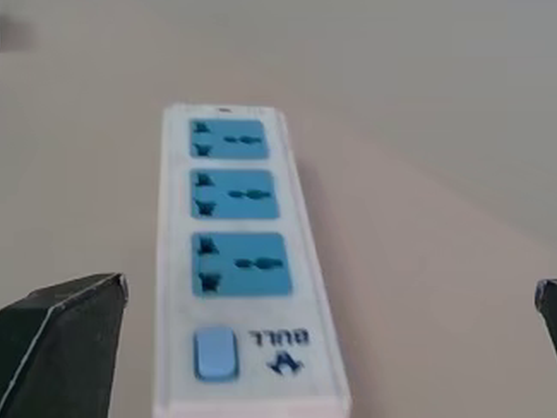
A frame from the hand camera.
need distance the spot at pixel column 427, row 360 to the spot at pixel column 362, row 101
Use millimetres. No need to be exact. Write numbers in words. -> two hundred ten millimetres
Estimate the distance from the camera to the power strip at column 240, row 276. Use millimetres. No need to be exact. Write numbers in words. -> two hundred twenty-nine millimetres
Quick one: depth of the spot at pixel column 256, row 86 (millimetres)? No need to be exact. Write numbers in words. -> four hundred twenty-six millimetres
